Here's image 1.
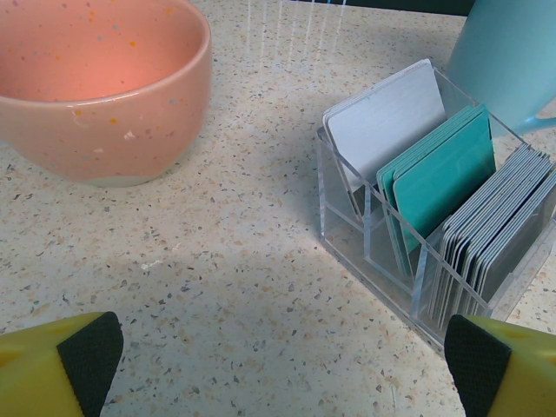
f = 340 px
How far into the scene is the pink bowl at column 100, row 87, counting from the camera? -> 217 mm
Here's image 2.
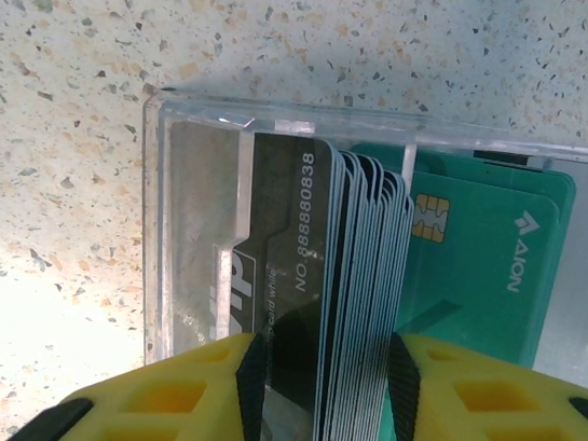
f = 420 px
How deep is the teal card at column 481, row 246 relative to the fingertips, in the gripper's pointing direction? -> 11 mm
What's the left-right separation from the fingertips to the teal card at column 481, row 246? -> 34 mm right
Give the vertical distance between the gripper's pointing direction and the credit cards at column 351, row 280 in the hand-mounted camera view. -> 21 mm up
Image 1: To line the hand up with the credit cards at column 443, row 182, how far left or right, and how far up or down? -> 75 mm right, 11 mm up
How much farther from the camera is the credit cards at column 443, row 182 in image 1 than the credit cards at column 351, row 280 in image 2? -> 77 mm
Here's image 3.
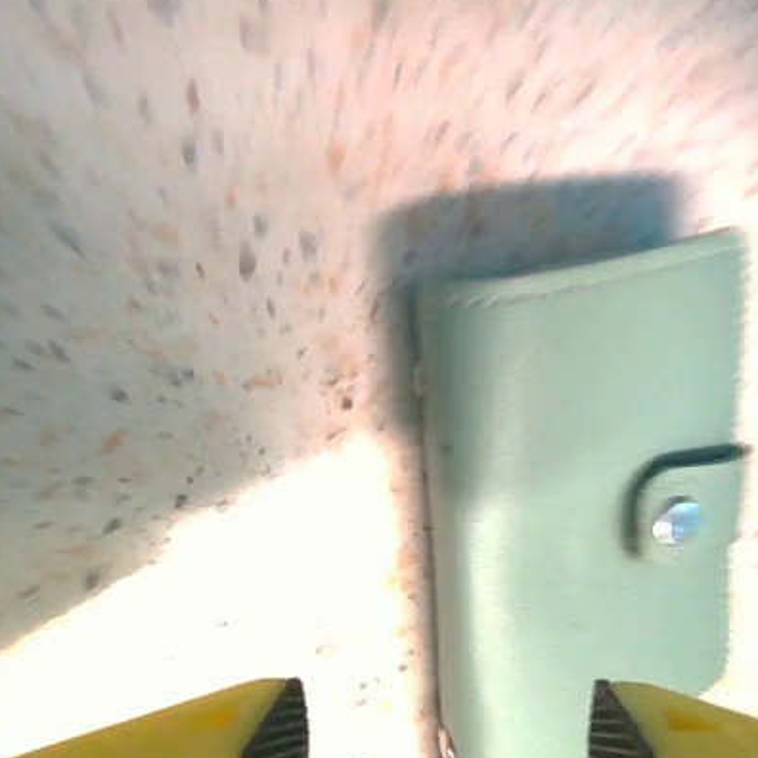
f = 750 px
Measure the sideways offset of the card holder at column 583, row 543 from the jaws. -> 24 mm right
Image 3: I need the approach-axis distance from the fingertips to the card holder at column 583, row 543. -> 46 mm
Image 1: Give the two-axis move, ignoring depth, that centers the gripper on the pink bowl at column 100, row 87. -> 119 mm left, 44 mm up
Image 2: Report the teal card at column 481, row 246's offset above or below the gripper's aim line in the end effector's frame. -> 21 mm up
